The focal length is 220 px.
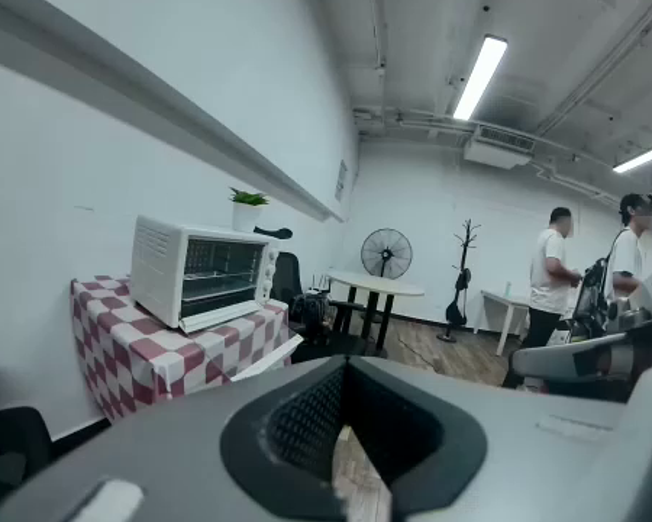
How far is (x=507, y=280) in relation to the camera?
8.655 feet

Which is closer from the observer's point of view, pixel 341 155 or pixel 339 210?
pixel 341 155

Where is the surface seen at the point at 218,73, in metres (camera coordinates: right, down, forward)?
(-0.484, -0.811, 0.729)

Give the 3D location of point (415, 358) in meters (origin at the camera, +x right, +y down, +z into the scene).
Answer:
(0.863, 0.970, 1.944)

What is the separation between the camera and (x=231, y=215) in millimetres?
1278

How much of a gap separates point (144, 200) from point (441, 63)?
267.0 centimetres

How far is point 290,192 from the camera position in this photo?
190.3 centimetres

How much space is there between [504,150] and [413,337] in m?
2.747

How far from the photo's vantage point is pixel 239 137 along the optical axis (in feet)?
3.234

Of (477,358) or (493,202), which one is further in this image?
(493,202)

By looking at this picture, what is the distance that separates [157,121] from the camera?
2.279 feet

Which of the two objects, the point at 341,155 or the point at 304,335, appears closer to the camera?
the point at 304,335

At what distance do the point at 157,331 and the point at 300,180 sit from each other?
151.4 cm

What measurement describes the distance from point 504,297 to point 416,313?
1.247m

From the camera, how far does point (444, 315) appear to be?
291.3 cm

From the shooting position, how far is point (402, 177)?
10.125ft

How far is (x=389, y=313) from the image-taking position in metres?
2.074

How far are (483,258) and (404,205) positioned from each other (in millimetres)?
1419

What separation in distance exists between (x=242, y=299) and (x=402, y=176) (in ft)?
10.183

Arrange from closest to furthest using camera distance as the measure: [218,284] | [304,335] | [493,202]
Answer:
[218,284], [304,335], [493,202]

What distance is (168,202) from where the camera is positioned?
34.18 inches

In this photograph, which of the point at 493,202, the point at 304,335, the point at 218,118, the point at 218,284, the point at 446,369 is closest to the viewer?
the point at 218,284

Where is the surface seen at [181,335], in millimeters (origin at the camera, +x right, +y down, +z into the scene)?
(-361, 186, 483)
